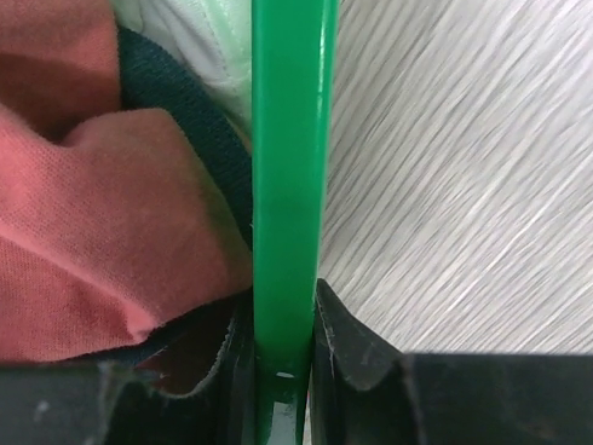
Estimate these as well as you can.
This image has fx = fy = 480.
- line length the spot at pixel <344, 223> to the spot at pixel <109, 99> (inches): 3.0
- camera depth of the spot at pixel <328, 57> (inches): 2.9
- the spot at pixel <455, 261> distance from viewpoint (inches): 6.0
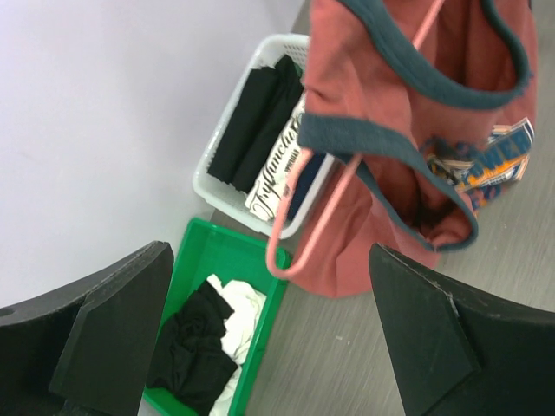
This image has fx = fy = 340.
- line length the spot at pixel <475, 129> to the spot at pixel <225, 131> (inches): 18.4
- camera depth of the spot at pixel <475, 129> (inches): 11.4
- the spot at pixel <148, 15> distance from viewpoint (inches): 20.5
